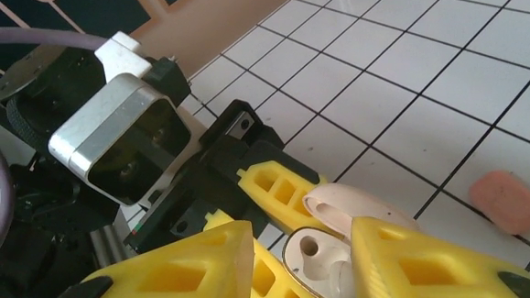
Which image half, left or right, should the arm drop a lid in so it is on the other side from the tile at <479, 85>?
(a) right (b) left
(b) left
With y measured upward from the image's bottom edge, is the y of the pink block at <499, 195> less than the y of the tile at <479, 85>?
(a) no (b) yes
(b) yes
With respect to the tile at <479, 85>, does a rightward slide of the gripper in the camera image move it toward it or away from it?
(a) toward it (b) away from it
(a) toward it
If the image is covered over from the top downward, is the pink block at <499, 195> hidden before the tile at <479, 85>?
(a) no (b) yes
(a) no
